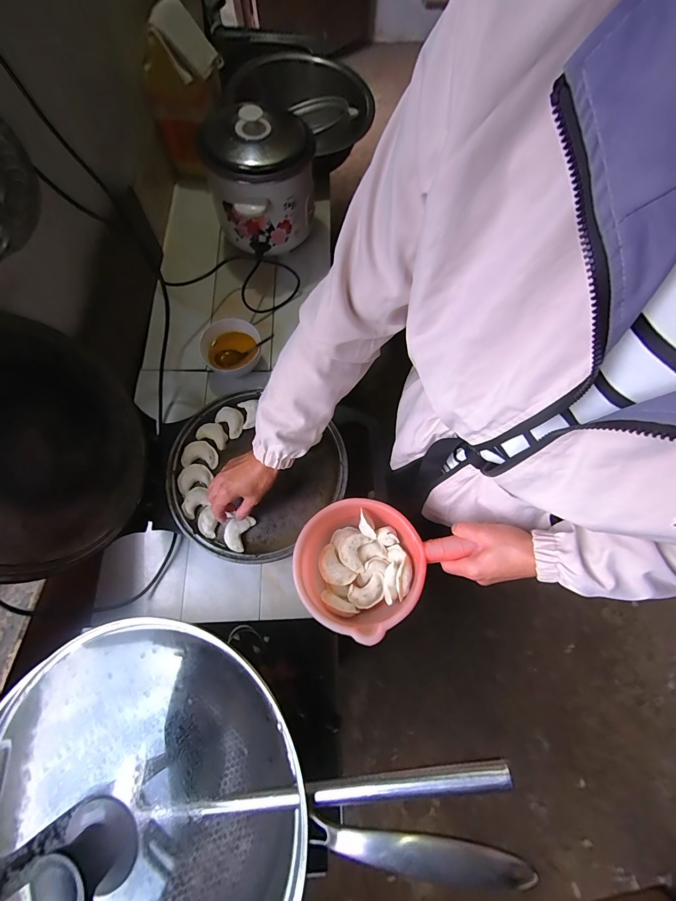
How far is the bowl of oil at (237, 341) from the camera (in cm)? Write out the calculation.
Edge pixels: (199, 349), (260, 349)
True size ≈ 12.9 cm
Apparent size = 260 - 199 = 61 px
Focal length ≈ 340 px
Depth = focal length * true size / apparent size = 340 * 12.9 / 61 = 71.9 cm
